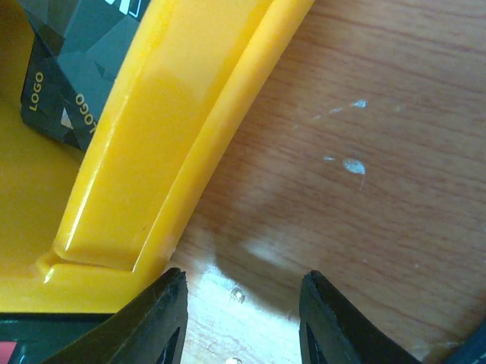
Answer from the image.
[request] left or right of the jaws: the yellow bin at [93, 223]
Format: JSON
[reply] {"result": "left"}
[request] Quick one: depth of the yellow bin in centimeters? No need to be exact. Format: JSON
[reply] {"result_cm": 7}
